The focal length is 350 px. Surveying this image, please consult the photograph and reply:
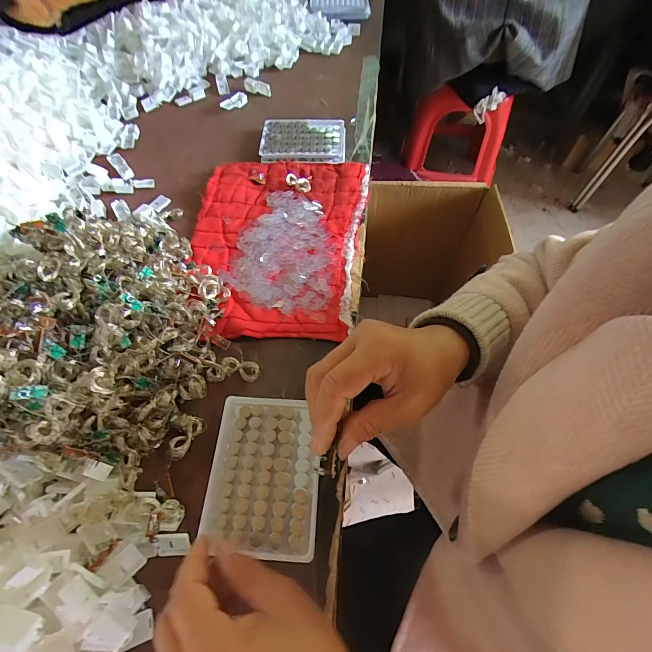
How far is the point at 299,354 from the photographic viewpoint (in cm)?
38.0

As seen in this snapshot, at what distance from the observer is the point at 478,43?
99.2cm

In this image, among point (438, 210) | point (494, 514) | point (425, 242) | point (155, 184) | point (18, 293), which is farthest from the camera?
point (425, 242)

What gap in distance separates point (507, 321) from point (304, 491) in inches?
8.87

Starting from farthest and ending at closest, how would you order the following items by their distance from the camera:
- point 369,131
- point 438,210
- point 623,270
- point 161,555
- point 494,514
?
point 438,210
point 369,131
point 161,555
point 494,514
point 623,270

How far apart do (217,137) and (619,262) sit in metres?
0.609

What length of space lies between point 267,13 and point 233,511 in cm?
94.5

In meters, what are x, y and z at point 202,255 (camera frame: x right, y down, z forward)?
(-0.159, -0.092, 0.451)

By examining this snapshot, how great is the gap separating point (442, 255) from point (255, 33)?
0.692 m

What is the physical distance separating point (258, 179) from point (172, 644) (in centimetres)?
50.4

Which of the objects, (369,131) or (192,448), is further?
(369,131)

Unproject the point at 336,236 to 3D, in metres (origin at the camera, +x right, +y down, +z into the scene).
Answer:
(0.014, -0.116, 0.455)

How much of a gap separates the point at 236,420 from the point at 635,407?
286 millimetres

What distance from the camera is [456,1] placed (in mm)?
873

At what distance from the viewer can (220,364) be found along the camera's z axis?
37.1cm

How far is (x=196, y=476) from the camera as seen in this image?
32.5 cm

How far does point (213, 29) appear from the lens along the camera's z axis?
2.259ft

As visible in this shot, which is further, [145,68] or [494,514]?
[145,68]

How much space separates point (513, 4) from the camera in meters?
0.906

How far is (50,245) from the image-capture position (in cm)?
35.0

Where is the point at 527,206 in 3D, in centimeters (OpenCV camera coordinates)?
(86.2, -51.0, 149.1)

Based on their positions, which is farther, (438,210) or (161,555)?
(438,210)

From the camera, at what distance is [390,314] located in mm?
1161
